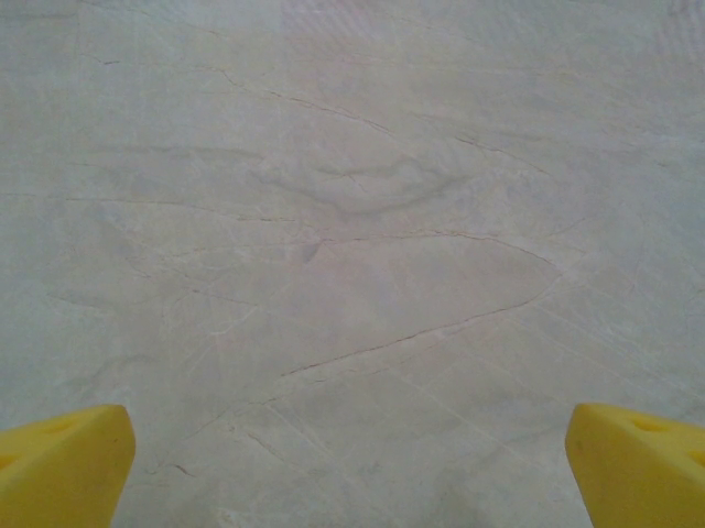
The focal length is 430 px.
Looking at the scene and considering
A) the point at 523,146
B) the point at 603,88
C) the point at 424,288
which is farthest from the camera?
the point at 603,88

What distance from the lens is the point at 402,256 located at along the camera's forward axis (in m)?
0.177

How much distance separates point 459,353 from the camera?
0.506 feet

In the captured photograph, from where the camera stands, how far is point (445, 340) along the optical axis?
15.7 cm

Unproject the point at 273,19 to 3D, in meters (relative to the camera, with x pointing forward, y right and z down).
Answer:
(0.285, -0.048, -0.164)

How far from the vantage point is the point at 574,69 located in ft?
0.872

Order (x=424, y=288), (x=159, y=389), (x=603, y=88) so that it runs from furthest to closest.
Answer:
(x=603, y=88), (x=424, y=288), (x=159, y=389)

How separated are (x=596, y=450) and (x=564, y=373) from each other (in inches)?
2.91

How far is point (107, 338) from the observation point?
0.152 m

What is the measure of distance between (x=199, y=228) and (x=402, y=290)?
0.088 m

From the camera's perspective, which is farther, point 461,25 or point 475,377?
point 461,25

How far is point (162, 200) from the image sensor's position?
0.190 meters

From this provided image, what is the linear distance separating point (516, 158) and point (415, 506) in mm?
166

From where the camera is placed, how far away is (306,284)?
168mm

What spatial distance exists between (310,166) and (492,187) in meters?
0.087

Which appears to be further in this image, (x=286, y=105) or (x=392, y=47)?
(x=392, y=47)

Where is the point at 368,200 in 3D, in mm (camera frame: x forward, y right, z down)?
(195, 10, -29)

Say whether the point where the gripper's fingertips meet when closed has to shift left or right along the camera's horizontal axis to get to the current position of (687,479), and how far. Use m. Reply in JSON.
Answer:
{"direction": "right", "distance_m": 0.049}

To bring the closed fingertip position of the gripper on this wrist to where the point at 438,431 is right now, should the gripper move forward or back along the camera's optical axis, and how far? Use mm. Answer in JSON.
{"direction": "forward", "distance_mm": 46}

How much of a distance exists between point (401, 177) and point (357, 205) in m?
0.028

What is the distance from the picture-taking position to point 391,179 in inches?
7.99

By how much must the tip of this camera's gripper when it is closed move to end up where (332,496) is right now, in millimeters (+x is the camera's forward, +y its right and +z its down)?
(34, -5, 33)

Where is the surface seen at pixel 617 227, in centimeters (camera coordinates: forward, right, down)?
(19.2, 12.1, -1.7)

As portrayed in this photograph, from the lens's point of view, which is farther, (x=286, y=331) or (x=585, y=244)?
(x=585, y=244)

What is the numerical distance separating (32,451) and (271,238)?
120mm

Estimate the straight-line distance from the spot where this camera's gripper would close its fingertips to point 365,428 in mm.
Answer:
49

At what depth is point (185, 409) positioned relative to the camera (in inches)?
5.46
